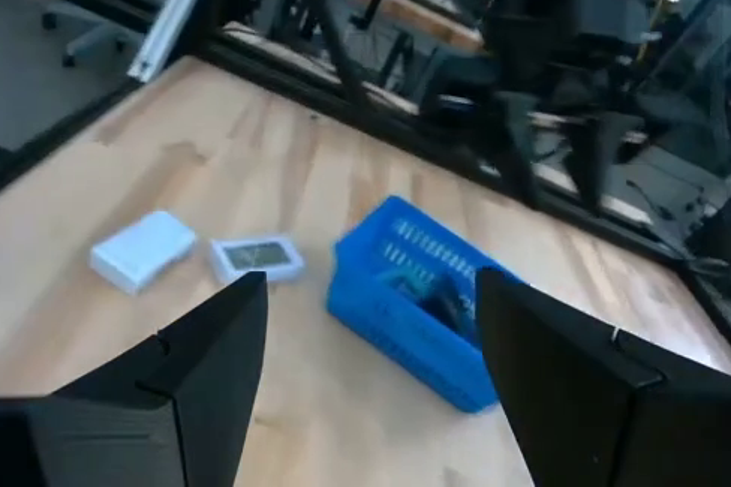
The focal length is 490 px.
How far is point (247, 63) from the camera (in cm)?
59.8
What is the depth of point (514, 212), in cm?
61.7
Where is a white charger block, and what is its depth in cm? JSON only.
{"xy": [153, 242], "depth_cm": 31.4}
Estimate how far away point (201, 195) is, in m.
0.393
